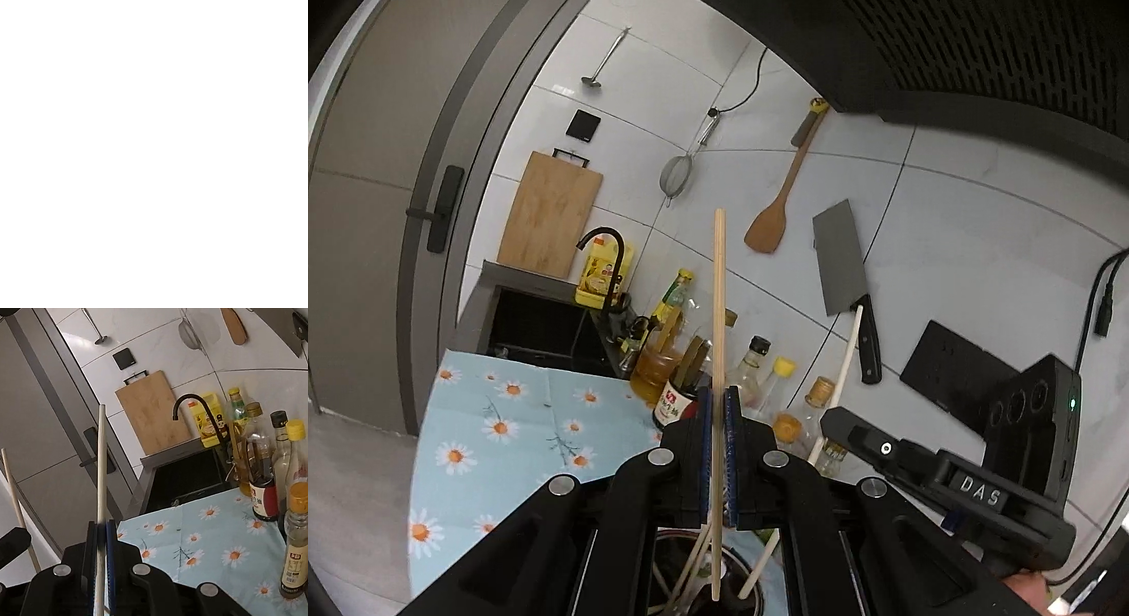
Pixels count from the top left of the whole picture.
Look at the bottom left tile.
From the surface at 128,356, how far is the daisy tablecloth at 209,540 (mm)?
approximately 876 mm

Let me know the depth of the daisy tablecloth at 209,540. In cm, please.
approximately 48.7 cm

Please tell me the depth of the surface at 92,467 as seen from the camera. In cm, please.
approximately 124.3 cm

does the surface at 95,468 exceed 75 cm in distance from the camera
yep

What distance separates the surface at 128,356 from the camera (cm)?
approximately 96.7 cm

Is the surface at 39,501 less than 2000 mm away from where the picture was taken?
yep

